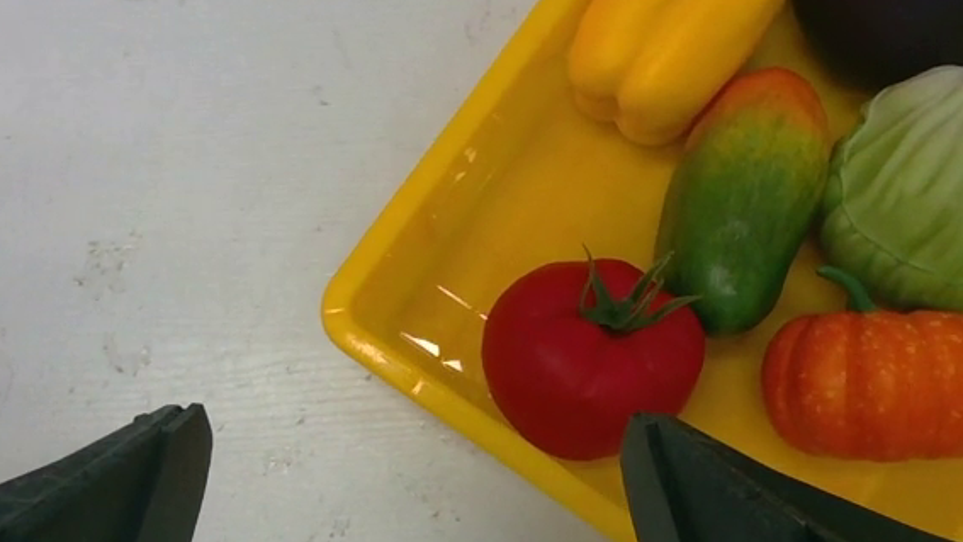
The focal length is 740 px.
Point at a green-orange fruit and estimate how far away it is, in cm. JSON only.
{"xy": [746, 187], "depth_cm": 28.0}
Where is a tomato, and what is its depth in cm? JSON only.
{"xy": [595, 344], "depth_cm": 26.3}
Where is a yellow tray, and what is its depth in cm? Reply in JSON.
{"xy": [530, 186], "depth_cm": 34.3}
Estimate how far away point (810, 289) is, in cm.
32.4
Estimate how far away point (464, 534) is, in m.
0.322
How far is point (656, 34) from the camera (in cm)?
28.8
